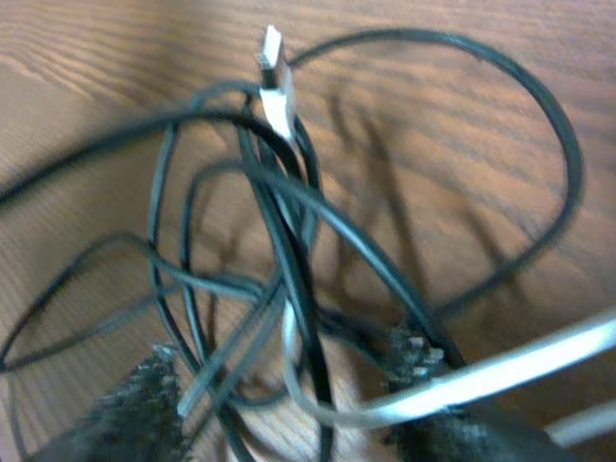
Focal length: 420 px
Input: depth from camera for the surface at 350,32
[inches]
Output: approximately 8.5 inches
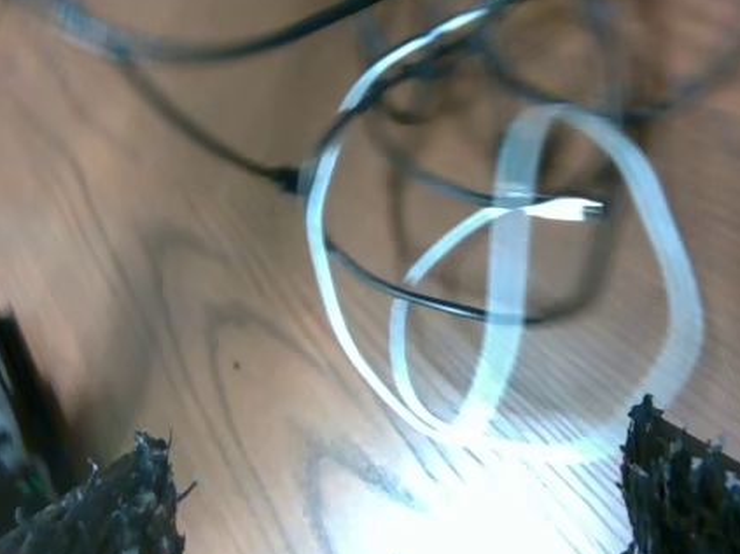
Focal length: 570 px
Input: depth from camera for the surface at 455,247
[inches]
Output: approximately 10.4 inches
